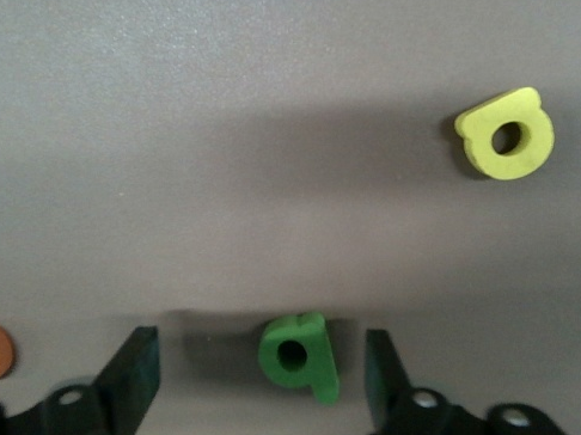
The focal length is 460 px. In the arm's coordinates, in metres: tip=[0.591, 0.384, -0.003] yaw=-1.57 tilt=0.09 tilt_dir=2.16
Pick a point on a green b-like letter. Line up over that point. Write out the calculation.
Green b-like letter: pixel (294, 348)
Spot straight below the gripper: (265, 348)
Error right in the picture ≈ 0.010 m
Error up in the picture ≈ 0.000 m
Picture right, in the arm's axes = (cos(yaw), sin(yaw)) = (cos(-1.57), sin(-1.57)) = (0.001, -1.000)
Picture up, in the arm's axes = (-sin(yaw), cos(yaw)) = (1.000, 0.001)
Move = error right × picture right + error up × picture up = 0.010 × (0.001, -1.000) + 0.000 × (1.000, 0.001) = (0.000, -0.010) m
New position = tip + move = (0.591, 0.384) + (0.000, -0.010) = (0.591, 0.374) m
Distance to move = √(0.000² + (-0.010)²) = 0.010 m
Already lined up (within 0.02 m)? 0.010 < 0.02, so yes
